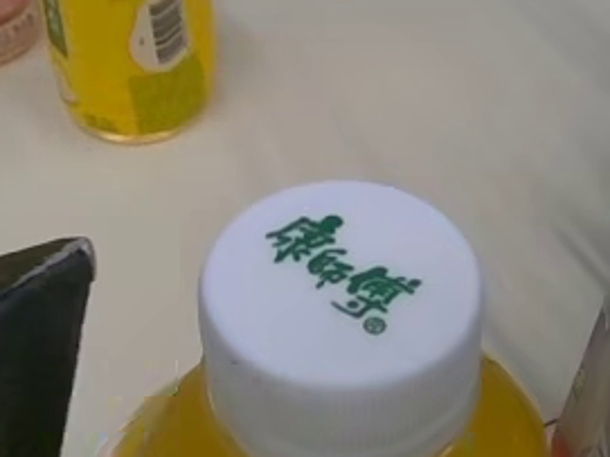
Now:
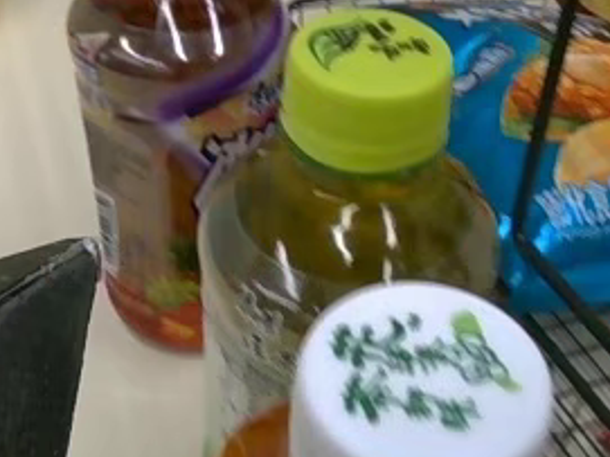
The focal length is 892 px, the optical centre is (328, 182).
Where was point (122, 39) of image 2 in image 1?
out of view
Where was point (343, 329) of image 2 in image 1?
moved
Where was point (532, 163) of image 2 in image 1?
out of view
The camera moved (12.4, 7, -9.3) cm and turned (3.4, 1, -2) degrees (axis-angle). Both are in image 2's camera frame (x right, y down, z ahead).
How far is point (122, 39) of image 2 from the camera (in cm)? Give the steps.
Match in image 1: out of view, so can't triangulate
Depth by eye ≈ 23.1 cm
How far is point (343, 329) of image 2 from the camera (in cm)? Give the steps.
Match in image 1: it moved, so can't triangulate
Depth by eye ≈ 9.8 cm
